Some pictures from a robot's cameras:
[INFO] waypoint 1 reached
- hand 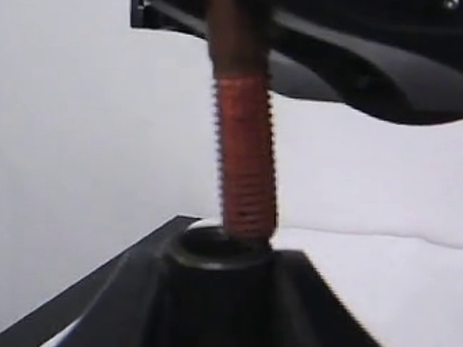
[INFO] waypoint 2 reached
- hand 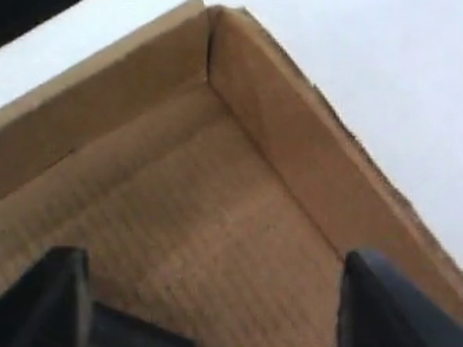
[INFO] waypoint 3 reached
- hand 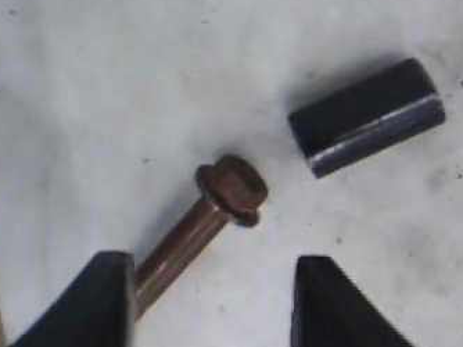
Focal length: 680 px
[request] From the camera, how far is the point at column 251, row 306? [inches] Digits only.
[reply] 7.7
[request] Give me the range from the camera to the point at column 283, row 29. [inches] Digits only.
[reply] 6.8
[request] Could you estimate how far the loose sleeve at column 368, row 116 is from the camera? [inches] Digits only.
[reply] 6.4
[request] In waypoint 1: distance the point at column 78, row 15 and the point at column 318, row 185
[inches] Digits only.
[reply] 15.8
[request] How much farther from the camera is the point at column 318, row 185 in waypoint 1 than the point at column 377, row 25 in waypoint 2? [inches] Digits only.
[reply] 24.6
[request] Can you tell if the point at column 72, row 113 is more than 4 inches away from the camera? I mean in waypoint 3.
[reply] Yes
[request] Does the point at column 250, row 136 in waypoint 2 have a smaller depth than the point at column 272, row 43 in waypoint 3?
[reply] No
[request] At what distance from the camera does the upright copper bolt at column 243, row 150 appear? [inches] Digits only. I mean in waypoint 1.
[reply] 4.1
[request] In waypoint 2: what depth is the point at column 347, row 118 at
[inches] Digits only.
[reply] 9.4
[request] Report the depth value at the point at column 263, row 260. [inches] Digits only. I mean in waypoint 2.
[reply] 8.7
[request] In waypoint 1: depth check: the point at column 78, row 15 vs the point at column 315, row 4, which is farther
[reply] point at column 78, row 15
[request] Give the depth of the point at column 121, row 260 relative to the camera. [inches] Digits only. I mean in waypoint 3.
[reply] 4.4
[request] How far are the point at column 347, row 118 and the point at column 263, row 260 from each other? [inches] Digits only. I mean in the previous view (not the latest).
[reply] 2.3
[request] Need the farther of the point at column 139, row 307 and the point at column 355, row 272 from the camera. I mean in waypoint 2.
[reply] point at column 139, row 307
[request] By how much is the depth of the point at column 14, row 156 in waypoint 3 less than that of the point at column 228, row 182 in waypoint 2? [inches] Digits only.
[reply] 1.7
